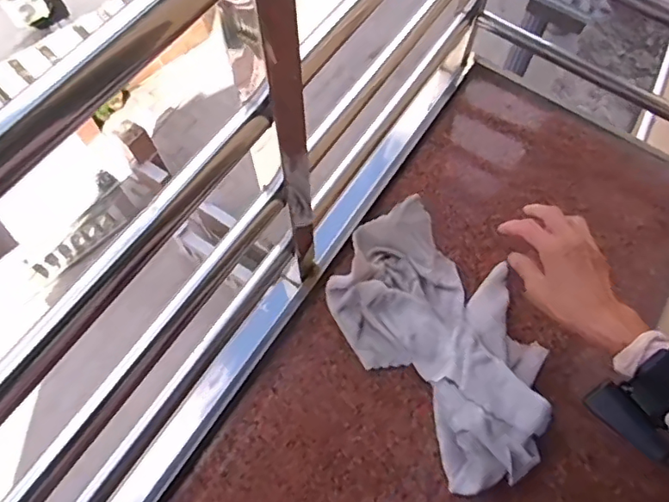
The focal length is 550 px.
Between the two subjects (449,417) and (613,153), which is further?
(613,153)

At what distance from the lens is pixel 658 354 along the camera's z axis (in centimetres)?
41.1

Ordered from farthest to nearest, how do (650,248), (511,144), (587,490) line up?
(511,144)
(650,248)
(587,490)

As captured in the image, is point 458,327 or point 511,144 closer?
point 458,327

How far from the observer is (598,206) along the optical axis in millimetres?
641

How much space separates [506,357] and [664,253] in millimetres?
229

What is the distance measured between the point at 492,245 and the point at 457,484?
25.6cm

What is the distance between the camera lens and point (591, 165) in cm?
66.3

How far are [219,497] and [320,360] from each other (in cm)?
15.7

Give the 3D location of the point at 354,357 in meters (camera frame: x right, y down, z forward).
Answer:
(0.023, 0.111, 0.583)

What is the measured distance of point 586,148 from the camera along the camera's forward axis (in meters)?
0.67

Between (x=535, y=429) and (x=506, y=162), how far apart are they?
12.64 inches

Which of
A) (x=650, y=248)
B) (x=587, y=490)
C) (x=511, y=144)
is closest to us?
(x=587, y=490)

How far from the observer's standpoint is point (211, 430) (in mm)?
568

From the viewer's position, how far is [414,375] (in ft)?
1.88

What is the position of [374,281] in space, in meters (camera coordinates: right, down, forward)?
(0.045, 0.032, 0.593)

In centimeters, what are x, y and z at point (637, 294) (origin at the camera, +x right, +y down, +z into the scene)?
(34.4, 4.9, 60.1)

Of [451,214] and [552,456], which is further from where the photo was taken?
[451,214]

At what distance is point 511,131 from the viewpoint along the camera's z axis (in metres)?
0.68

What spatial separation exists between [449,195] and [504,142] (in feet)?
0.36

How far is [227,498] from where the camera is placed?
544mm

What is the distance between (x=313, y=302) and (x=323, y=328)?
1.21 inches

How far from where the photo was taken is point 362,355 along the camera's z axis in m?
0.58
